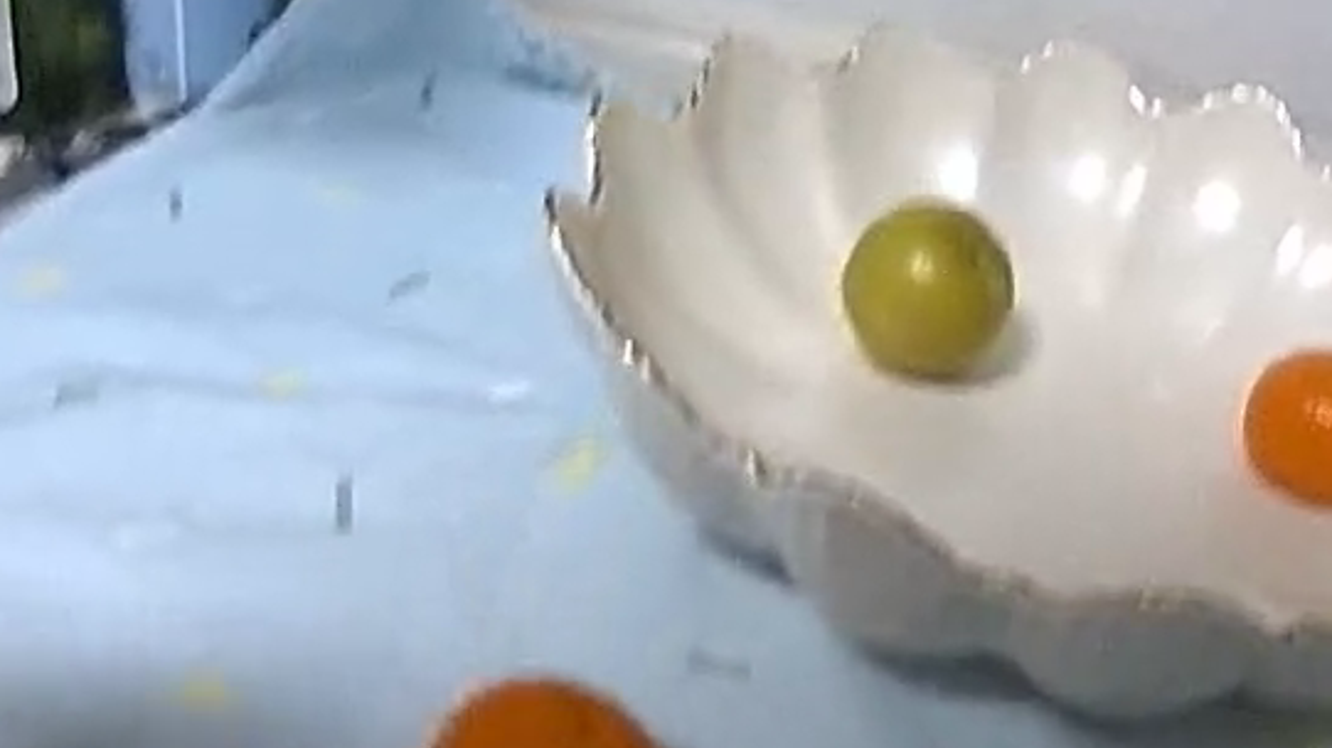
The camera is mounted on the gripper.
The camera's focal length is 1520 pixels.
In the wrist camera image, does the small orange fruit at (1323, 424) need to be moved right or left to be at the green fruit at (929, 289)? Answer: left
If the fingers spread to 9 centimeters, is the green fruit at (929, 289) too wide for them? Answer: no
Determine whether the green fruit at (929, 289) is down or up from the scalloped white bowl at (1163, 636) in the image. Answer: up
To bring the green fruit at (929, 289) to the scalloped white bowl at (1163, 636), is the motion to the right or to the left in the image? Answer: right
Would carrying the scalloped white bowl at (1163, 636) to the green fruit at (929, 289) move it farther from the camera or closer to the camera? Answer: farther
which way does the scalloped white bowl at (1163, 636) move in the image to get to the small orange fruit at (1323, 424), up or down? Answer: up
